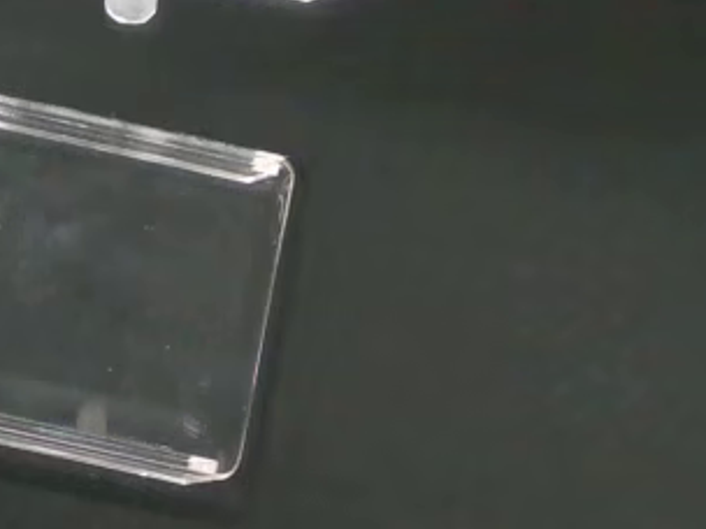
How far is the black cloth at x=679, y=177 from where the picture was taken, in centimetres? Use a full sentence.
In this image, the depth of the black cloth at x=679, y=177 is roughly 41.7 centimetres.
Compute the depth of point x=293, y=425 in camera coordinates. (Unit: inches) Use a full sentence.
The z-distance from the camera to point x=293, y=425 is 14.1 inches.
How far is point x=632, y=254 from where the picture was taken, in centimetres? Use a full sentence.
From the lens, point x=632, y=254 is about 40.1 centimetres away.
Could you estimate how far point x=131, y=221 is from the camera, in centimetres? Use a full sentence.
In this image, the depth of point x=131, y=221 is roughly 37.5 centimetres.
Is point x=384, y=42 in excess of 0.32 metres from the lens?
yes
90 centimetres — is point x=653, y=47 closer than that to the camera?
yes
